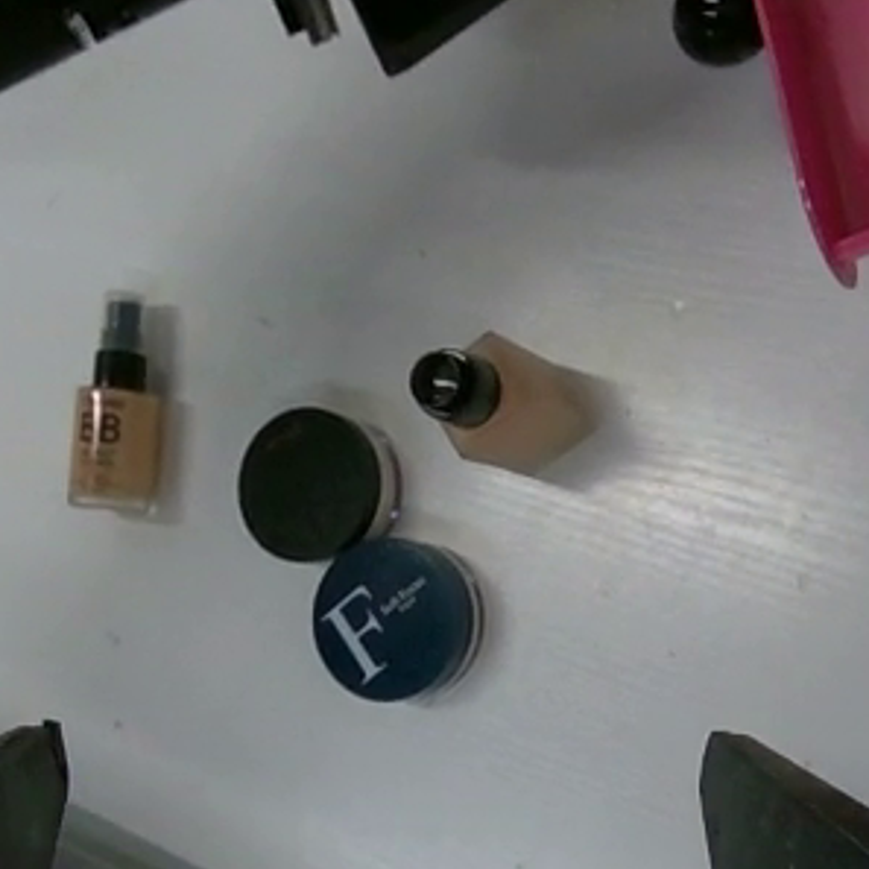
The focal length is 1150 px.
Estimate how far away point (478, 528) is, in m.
0.45
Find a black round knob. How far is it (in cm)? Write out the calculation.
Pixel: (718, 16)
Edges: (675, 22), (752, 3)
Span in the image = √((752 - 675)² + (22 - 3)²) = 79 px
True span ≈ 2.2 cm
Depth = focal length · true span / span in the image = 1150 · 2.2 / 79 = 32.0 cm
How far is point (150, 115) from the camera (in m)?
0.52
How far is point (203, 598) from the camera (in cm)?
50.9
